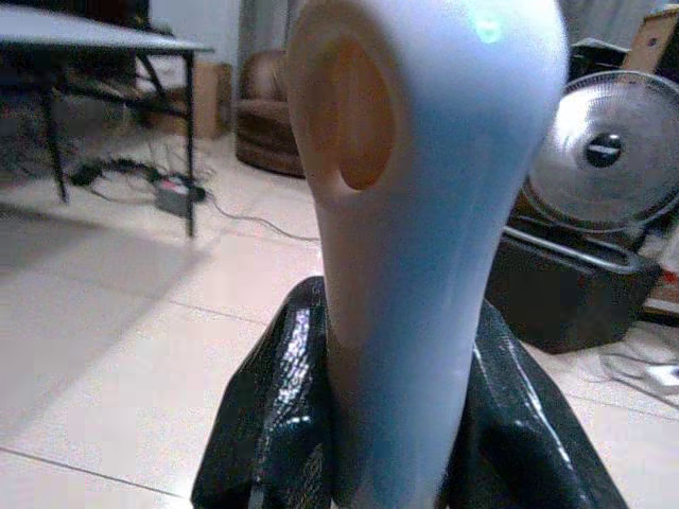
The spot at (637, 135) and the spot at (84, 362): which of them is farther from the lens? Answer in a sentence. The spot at (637, 135) is deeper.
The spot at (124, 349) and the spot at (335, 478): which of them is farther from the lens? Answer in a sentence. The spot at (124, 349) is deeper.
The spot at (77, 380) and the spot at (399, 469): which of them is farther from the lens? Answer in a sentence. The spot at (77, 380) is deeper.
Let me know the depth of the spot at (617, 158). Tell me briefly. Roughly 107.0 cm from the viewpoint.
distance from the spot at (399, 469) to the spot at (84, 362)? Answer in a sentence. It's about 103.2 cm.
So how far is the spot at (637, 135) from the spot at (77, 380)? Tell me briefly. About 137.7 cm.
